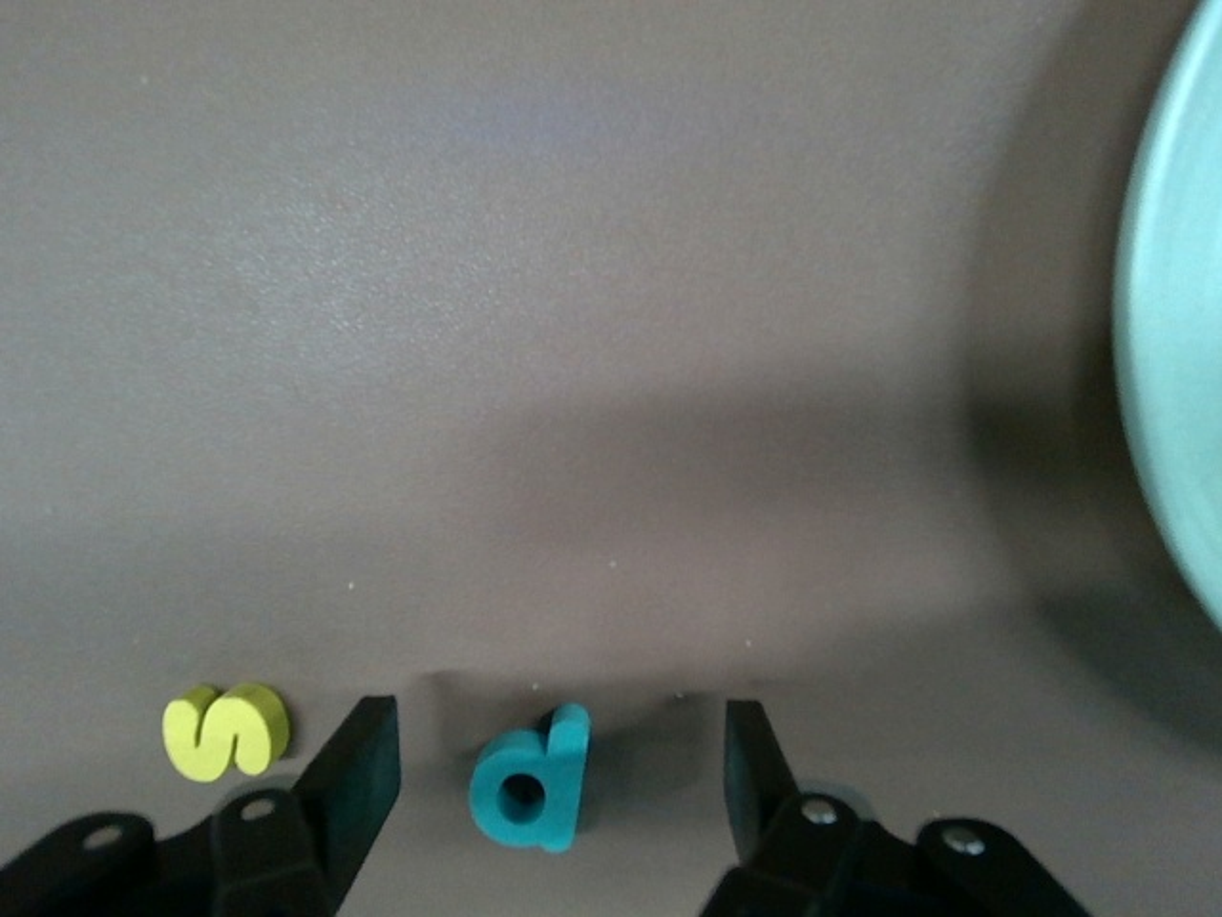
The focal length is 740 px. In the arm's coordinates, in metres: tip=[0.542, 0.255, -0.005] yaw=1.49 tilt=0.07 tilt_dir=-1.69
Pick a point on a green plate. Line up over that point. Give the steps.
Green plate: at (1175, 383)
Spot straight below the gripper: (567, 730)
Offset right in the picture ~ 0.112 m
Offset up in the picture ~ 0.076 m
Picture right, in the arm's axes = (cos(yaw), sin(yaw)) = (cos(1.49), sin(1.49)) = (0.081, 0.997)
Picture up, in the arm's axes = (-sin(yaw), cos(yaw)) = (-0.997, 0.081)
Move = offset right * picture right + offset up * picture up = 0.112 * (0.081, 0.997) + 0.076 * (-0.997, 0.081) = (-0.067, 0.118) m
New position = tip + move = (0.542, 0.255) + (-0.067, 0.118) = (0.475, 0.373) m
Length of the move = sqrt((-0.067)**2 + 0.118**2) = 0.136 m
Lined up before the move (within 0.02 m)? 0.136 >= 0.02, so no
